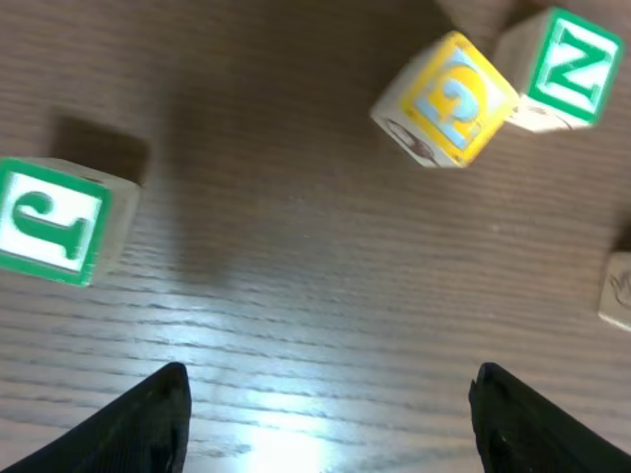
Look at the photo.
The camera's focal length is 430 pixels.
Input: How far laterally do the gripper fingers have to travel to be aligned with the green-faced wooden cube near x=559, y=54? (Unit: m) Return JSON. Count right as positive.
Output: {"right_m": 0.075}
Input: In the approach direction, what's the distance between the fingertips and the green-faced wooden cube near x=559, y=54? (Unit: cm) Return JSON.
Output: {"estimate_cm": 7.7}
